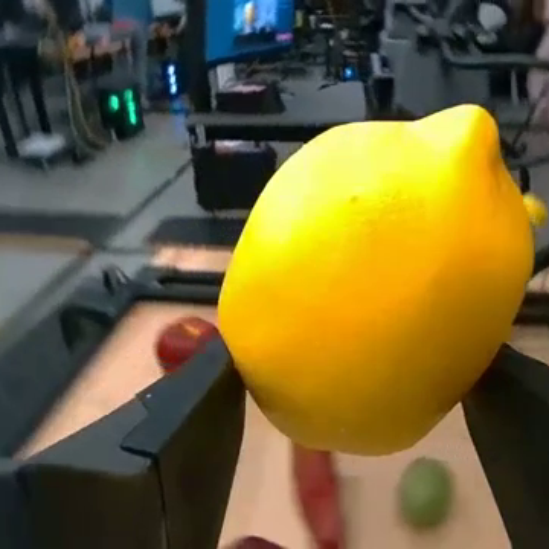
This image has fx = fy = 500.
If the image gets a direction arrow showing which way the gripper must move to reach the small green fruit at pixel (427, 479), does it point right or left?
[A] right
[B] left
[A]
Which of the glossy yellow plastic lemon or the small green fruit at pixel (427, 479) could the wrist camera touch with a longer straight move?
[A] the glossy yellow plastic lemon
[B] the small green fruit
[B]
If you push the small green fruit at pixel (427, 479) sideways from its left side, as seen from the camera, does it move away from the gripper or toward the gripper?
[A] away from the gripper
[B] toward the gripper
[A]
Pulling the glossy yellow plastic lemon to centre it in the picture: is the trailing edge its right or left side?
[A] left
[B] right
[B]
